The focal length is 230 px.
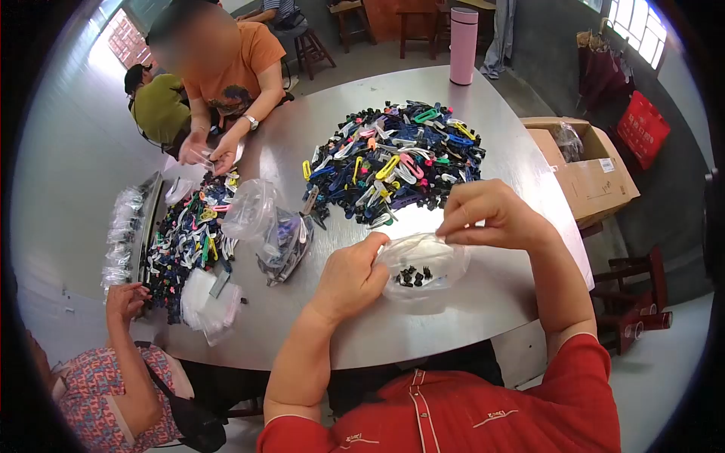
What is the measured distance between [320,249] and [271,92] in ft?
1.68

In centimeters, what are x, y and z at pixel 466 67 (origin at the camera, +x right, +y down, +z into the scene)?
(25.6, -42.3, 45.8)

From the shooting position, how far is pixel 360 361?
0.38m

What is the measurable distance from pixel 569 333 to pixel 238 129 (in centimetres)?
81.3

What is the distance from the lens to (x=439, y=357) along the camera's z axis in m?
0.49

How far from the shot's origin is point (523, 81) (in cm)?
140.9

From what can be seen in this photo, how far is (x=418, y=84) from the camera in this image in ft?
1.72

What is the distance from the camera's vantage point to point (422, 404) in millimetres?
261

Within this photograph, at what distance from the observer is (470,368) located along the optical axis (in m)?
0.46

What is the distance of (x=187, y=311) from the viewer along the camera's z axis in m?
0.39

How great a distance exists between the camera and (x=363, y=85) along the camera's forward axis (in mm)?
559

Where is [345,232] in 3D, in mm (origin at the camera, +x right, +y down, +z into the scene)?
(-39, 6, 415)

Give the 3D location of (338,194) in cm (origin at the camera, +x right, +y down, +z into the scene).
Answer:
(-5.5, -6.5, 43.1)

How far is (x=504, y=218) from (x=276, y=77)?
709 mm

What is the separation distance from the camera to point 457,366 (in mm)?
472

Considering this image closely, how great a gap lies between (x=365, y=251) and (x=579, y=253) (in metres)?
0.43

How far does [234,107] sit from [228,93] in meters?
0.08

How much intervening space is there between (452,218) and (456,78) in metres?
0.49
